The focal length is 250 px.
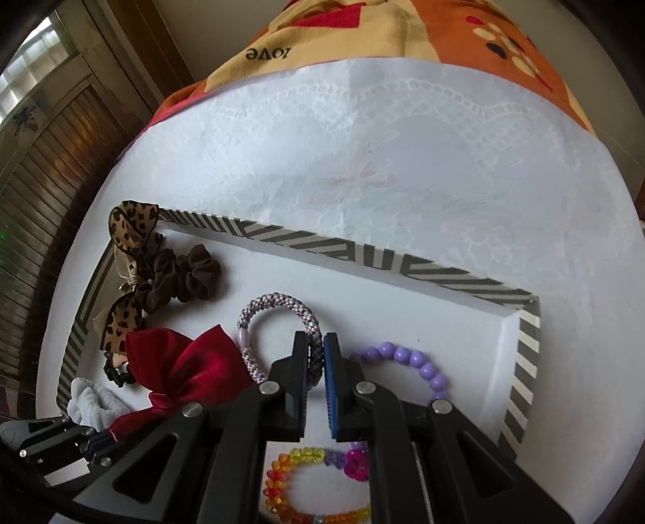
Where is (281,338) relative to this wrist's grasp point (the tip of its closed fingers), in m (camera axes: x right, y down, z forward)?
(-0.019, 0.002, 0.017)

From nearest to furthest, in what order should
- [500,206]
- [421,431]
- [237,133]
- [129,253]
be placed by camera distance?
[421,431] → [500,206] → [129,253] → [237,133]

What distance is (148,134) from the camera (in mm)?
237

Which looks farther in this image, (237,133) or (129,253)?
(237,133)

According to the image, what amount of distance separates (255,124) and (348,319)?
0.599 feet

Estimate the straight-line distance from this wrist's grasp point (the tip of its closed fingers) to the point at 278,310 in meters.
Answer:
0.036

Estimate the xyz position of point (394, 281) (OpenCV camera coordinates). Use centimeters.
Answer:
(4.8, 0.4, 13.8)

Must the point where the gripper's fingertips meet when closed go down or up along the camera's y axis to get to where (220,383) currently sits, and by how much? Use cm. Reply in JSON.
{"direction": "down", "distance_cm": 2.5}

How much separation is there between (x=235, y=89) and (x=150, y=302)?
227mm

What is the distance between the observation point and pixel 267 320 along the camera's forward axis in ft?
0.499

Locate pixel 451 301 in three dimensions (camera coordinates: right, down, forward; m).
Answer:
(0.084, 0.016, 0.131)

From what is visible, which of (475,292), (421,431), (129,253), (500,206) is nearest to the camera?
(421,431)

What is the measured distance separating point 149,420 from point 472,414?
0.194 m

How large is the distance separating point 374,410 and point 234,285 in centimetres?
13.0

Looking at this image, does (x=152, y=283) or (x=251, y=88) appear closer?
(x=152, y=283)

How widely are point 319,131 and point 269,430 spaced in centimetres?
19.1

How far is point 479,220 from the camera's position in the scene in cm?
14.2

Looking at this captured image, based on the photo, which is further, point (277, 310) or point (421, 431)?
point (277, 310)

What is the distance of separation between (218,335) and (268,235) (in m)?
0.067

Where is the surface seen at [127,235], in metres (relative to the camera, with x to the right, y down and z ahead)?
(-0.145, -0.031, 0.153)

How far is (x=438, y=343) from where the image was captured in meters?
0.125

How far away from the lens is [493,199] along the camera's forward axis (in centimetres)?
13.8

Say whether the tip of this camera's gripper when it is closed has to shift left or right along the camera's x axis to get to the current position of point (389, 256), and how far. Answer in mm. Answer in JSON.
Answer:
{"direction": "right", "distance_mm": 38}

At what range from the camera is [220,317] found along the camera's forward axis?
0.160 m

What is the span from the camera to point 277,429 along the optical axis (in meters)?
0.066

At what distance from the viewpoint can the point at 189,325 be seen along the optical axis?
16.2cm

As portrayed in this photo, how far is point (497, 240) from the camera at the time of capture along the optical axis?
0.138 m
